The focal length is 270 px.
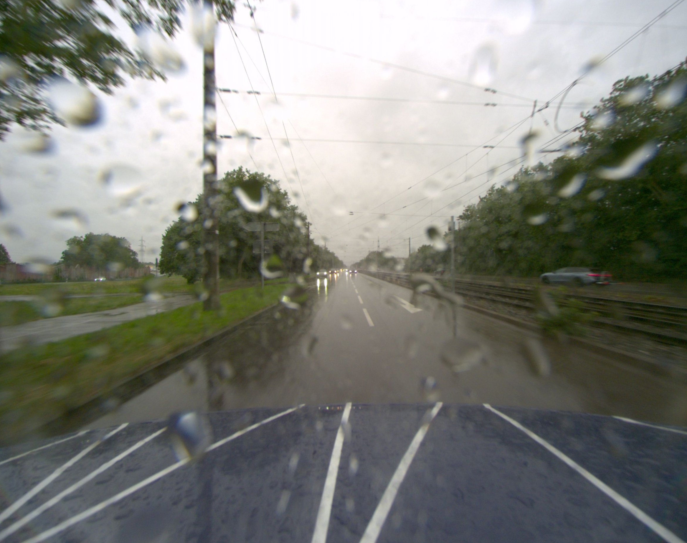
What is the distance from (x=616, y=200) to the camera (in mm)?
26158

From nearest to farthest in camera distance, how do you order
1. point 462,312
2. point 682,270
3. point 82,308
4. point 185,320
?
point 185,320 → point 462,312 → point 82,308 → point 682,270

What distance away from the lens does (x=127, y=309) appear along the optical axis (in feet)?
41.6

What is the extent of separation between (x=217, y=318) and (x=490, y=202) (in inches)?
1892

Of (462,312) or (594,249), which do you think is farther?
(594,249)

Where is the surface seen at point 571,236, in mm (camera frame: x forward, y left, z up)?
(29546, -25745, 3962)

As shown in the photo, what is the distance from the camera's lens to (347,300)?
1108cm

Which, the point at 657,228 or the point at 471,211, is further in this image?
the point at 471,211

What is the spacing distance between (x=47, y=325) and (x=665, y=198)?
36425 millimetres

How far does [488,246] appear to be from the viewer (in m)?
47.9

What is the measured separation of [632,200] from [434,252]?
44.2m

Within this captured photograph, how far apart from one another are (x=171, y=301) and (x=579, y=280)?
90.7 ft

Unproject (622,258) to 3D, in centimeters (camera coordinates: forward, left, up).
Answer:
(2441, -2612, 123)

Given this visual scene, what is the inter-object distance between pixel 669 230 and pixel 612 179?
8367 millimetres

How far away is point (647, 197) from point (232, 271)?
2016 inches

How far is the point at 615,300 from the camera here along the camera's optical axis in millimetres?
11155

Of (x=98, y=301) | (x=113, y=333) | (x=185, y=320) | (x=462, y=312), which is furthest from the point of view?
(x=98, y=301)

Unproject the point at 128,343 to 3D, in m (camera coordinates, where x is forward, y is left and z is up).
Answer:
(5.80, 4.54, -1.51)

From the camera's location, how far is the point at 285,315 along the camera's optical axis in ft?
32.1

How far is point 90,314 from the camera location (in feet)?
37.0

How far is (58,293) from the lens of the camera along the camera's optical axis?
23.6 meters

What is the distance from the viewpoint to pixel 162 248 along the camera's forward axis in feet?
201

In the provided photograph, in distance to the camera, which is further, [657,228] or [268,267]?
[268,267]
